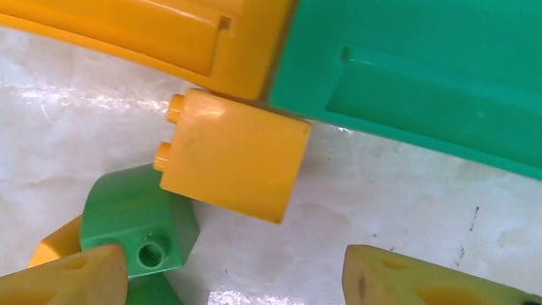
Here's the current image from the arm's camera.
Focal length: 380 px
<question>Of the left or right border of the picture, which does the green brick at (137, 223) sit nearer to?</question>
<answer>Left.</answer>
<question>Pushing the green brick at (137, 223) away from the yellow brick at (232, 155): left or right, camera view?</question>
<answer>Left.</answer>
